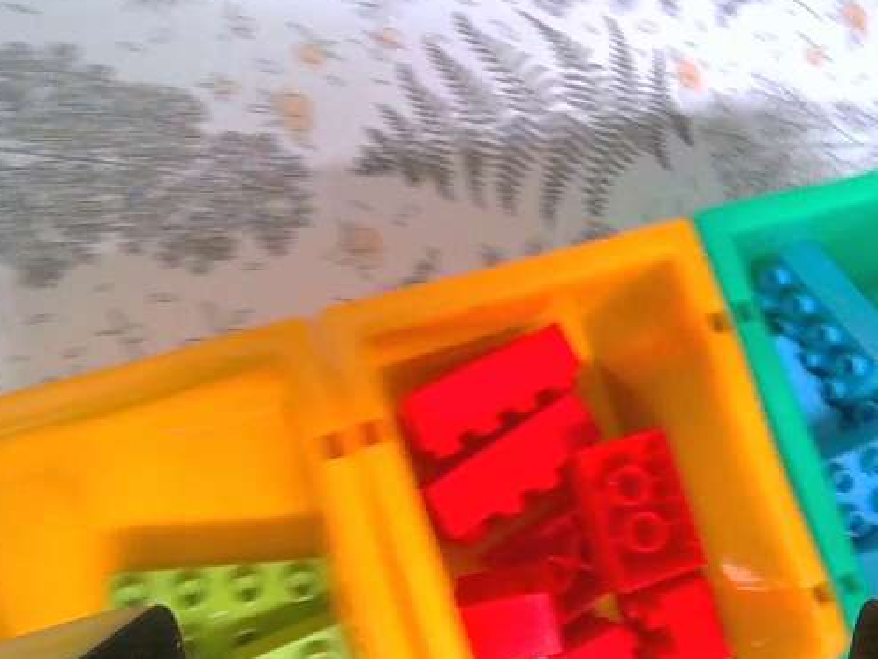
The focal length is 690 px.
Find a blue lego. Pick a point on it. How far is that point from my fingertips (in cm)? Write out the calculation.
Where the fingertips would meet: at (515, 636), depth: about 9.4 cm
Blue lego: at (852, 348), depth: about 26.3 cm
Ahead = object depth - fingertip depth = 26.3 - 9.4 = 16.9 cm
Right of the fingertips: about 13.3 cm
Down from the fingertips: about -4.8 cm
Total distance = sqrt(ahead^2 + right^2 + down^2) = sqrt(16.9^2 + 13.3^2 + (-4.8)^2) = 22.0 cm
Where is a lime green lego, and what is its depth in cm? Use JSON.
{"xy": [223, 605], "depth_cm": 20.9}
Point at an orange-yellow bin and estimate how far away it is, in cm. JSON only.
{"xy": [242, 446], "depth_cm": 23.8}
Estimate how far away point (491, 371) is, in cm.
23.4
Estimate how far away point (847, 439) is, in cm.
25.9
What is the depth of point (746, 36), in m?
0.339
